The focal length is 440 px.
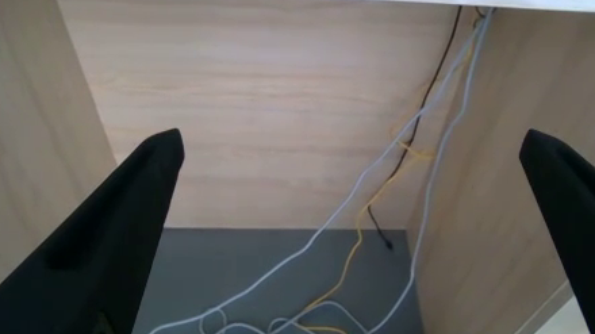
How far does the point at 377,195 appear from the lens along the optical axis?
1131mm

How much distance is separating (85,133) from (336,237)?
2.165ft

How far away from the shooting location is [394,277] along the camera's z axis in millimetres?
1145

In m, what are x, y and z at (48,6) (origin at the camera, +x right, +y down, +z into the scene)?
(-0.411, -0.265, 0.752)

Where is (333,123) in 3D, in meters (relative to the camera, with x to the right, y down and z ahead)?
(0.078, -0.091, 0.963)

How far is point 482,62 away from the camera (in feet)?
2.526

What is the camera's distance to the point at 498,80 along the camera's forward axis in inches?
27.97

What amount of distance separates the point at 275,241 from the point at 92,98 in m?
0.565

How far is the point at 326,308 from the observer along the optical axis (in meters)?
1.096

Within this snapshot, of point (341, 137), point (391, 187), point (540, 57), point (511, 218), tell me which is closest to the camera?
point (540, 57)

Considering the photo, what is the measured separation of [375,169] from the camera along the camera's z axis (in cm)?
105.9

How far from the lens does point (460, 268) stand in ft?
2.819

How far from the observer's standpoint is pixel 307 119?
37.73 inches

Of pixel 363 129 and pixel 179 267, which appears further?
pixel 179 267

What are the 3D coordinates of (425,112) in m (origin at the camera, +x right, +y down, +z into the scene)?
(0.270, -0.111, 0.925)

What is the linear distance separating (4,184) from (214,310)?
1.872 feet

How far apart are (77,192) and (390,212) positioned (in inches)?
29.04

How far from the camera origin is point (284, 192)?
1131 mm

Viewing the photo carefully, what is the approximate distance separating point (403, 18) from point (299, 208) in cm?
57.7

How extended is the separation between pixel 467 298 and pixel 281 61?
0.572 m

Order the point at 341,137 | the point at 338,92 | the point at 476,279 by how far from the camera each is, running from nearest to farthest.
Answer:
the point at 476,279 < the point at 338,92 < the point at 341,137

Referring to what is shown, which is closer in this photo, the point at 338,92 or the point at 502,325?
the point at 502,325

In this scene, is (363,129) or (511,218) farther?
(363,129)
